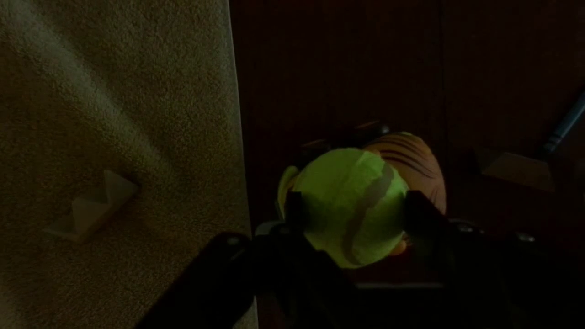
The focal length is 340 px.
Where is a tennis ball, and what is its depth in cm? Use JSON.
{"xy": [352, 188], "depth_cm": 15.5}
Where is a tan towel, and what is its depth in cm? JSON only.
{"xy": [119, 87], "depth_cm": 24.6}
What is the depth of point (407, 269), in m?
0.286
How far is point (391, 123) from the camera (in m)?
0.272
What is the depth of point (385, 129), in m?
0.250
